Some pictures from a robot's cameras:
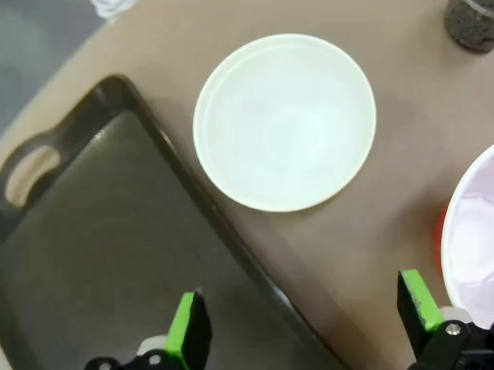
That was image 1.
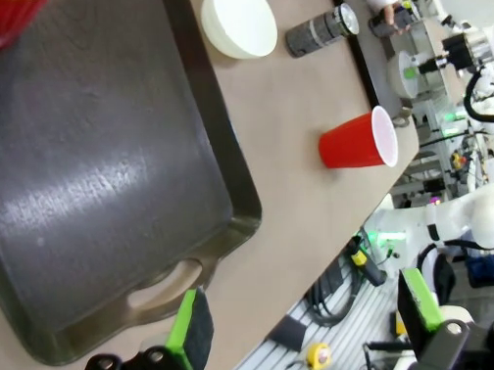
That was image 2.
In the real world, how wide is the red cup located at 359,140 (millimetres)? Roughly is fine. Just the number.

79

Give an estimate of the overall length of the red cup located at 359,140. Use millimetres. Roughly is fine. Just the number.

130

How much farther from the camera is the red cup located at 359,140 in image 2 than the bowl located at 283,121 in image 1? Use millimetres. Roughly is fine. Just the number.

274

